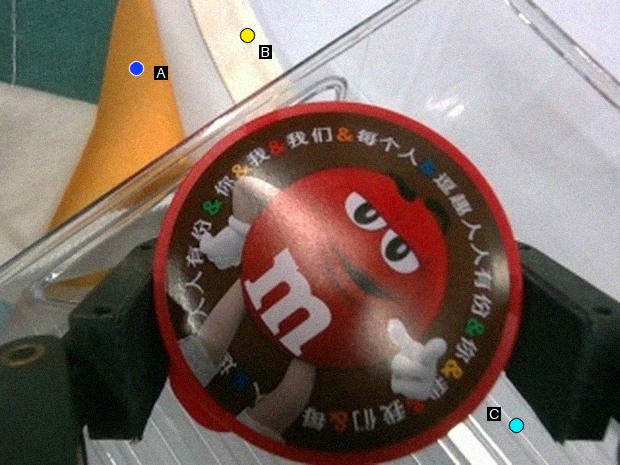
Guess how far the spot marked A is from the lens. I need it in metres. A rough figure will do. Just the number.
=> 0.14
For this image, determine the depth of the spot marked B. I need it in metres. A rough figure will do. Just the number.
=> 0.17
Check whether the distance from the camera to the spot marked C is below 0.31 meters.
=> yes
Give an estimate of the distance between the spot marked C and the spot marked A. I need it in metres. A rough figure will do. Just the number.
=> 0.17
